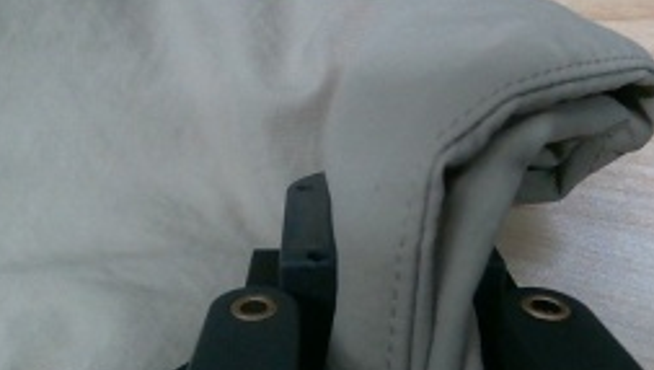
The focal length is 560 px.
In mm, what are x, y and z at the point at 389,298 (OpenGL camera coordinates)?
(8, -14, -68)

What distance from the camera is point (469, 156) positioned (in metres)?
0.071

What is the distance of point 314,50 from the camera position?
11.2 cm

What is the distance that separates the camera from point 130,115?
0.392ft

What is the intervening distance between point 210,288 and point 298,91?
40mm

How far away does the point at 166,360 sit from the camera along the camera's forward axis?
0.308ft

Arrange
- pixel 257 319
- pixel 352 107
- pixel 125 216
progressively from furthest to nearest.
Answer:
pixel 125 216, pixel 352 107, pixel 257 319

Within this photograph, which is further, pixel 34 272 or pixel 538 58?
pixel 34 272

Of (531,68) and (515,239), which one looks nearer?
(531,68)

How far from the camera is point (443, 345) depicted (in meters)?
0.069

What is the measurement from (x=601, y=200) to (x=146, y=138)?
0.321ft

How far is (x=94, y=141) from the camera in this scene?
0.118 meters

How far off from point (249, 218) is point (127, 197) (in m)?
0.026

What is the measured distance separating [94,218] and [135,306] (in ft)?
0.073

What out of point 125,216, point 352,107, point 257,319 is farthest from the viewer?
point 125,216

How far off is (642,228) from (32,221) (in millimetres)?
125

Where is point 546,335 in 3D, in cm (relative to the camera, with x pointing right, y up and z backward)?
(2.5, -1.7, -6.5)

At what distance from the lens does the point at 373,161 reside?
78mm

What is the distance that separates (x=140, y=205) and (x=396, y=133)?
0.189 feet

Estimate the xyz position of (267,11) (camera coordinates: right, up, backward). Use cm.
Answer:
(-1.3, 3.8, -12.4)

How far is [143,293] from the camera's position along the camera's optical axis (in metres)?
0.099

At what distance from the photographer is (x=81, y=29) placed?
0.422 ft

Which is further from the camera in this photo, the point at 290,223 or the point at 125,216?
the point at 125,216
